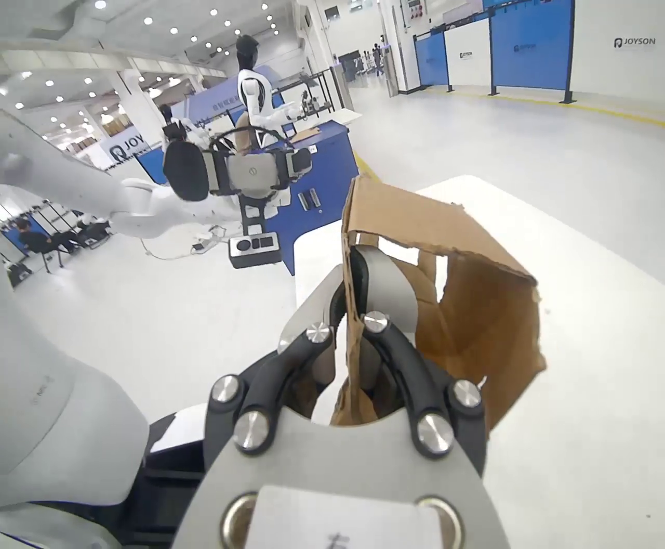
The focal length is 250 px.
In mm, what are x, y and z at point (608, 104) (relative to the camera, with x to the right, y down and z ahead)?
(2949, -1749, 2512)

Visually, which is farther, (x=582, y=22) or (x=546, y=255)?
(x=582, y=22)

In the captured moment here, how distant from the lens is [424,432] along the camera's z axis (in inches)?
2.27

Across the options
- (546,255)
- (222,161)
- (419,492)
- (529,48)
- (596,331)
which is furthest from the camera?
(529,48)

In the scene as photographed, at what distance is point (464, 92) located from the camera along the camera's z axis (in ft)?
14.30

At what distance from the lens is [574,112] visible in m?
2.70

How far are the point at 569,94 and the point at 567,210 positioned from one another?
2462mm

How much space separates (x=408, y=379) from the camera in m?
0.07

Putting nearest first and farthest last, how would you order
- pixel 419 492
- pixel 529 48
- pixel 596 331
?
pixel 419 492 < pixel 596 331 < pixel 529 48

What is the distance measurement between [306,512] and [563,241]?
2.041 ft

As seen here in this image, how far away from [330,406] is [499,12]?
4894 mm

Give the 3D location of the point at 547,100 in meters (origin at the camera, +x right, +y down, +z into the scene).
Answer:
(2.764, -2.178, 3.172)

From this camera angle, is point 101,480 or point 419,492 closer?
point 419,492

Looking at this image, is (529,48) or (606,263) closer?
(606,263)

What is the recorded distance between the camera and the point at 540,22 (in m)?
2.66

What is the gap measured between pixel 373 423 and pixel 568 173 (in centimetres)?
265.6

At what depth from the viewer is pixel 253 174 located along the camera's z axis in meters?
0.29

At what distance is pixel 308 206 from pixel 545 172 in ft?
6.48

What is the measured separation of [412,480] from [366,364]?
0.04m

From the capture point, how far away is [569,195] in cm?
170.5

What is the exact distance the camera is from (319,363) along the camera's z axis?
0.08 meters

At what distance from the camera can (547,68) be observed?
113.76 inches

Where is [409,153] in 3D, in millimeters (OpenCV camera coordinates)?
(895, -1390, 3156)
